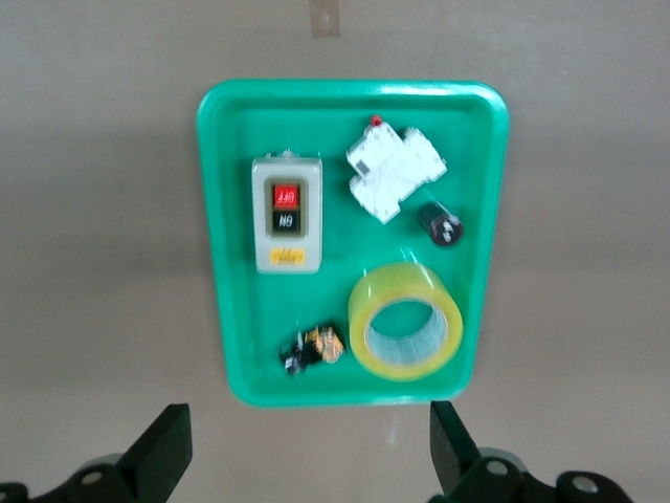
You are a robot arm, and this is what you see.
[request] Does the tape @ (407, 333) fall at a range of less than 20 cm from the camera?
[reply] no
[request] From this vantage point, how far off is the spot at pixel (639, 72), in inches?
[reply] 14.2 in
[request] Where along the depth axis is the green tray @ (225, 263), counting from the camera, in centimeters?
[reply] 38.3 cm
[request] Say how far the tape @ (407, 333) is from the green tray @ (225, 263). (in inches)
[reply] 8.3 in
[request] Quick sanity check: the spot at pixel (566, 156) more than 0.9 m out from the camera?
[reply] no
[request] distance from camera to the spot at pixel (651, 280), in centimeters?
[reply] 44.1 cm
